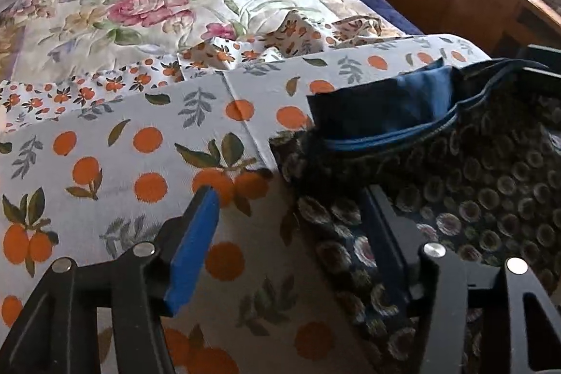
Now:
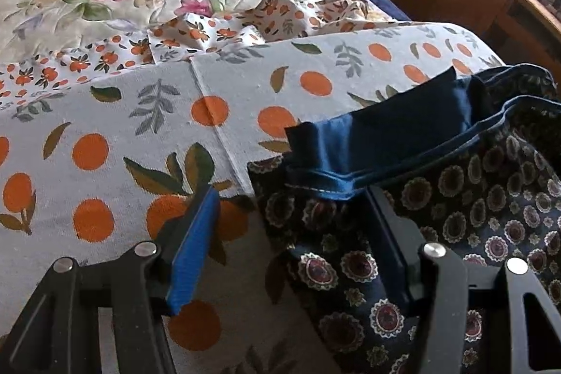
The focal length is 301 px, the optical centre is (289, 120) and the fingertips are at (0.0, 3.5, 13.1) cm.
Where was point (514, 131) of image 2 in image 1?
[490, 112]
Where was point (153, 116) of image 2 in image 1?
[196, 114]
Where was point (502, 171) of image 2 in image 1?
[477, 145]
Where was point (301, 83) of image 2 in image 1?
[310, 89]
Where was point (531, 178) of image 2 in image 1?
[507, 151]
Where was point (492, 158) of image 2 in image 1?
[467, 133]
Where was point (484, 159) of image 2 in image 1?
[460, 134]
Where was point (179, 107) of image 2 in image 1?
[215, 107]
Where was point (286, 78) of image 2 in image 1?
[298, 85]
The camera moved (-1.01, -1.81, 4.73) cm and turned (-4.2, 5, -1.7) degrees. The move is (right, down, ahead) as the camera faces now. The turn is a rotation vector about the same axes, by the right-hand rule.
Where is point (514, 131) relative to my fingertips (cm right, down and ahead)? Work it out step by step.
Same point in image 1: (490, 112)
Lens distortion: too large to triangulate
Estimated depth ≈ 15.7 cm
Right of the camera ≈ 14.8 cm
Down from the camera ≈ 0.7 cm
From the fingertips = (right, down, depth) - fingertips = (14.8, 0.7, 15.7) - (0.0, 3.5, 13.1) = (14.8, -2.8, 2.6) cm
Would closing now pinch that exact spot? no
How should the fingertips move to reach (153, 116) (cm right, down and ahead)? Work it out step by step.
Same point in image 1: (196, 114)
Lens distortion: small
Corrected for the turn = (196, 114) rotated by (4.2, -5, 1.7) degrees = (166, 88)
Disparity in y = 88 - 116 = -28 px
Pixels from centre = 88 - 120 = -32 px
Depth = (focal length × move down - pixels from centre × move ahead) / disparity = (301 × (-1.81) - (-32) × 4.73) / (-28) = (-544.81 - (-151.36)) / (-28) = -393.45 / (-28) = 14.1 cm
Right of the camera ≈ -6.9 cm
Down from the camera ≈ -0.2 cm
From the fingertips = (right, down, depth) - fingertips = (-6.9, -0.2, 14.1) - (0.0, 3.5, 13.1) = (-6.9, -3.7, 1.0) cm
Would closing now pinch that exact spot? no
